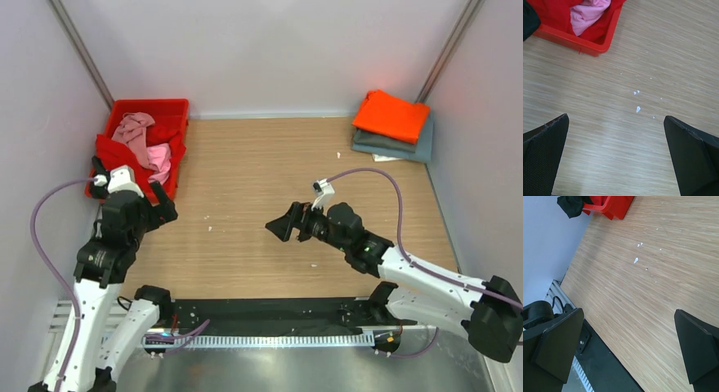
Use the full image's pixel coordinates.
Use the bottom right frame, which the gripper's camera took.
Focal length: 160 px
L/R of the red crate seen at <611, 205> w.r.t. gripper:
Left.
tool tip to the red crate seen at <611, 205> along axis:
378 millimeters.
